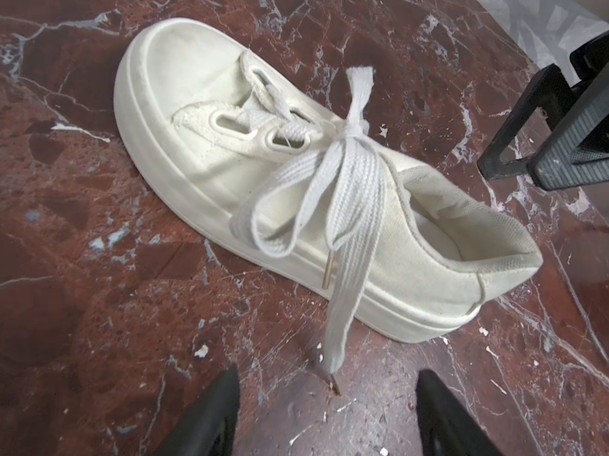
From the camera's viewpoint, is the point at column 602, row 109 closer in than the point at column 2, row 309? Reply YES or NO. YES
Report the depth value at the point at column 471, row 245. Report lengths in centimeters. 17.0 cm
Tell me how far into the scene the point at column 56, row 307 sits, measured from the camera. Report lengths in centimeters. 15.2 cm
Depth to the point at column 584, row 336, please. Report lengths in centimeters. 27.7 cm
Depth reading at the point at column 448, row 224 in centimeters? 17.4 cm
How far would I have to move to get from the point at column 448, row 224 to the point at column 2, row 309 in a straight line in centimeters? 21.7 cm
For this image, determine the depth of the point at column 67, row 147. Report lengths in centimeters. 17.8 cm
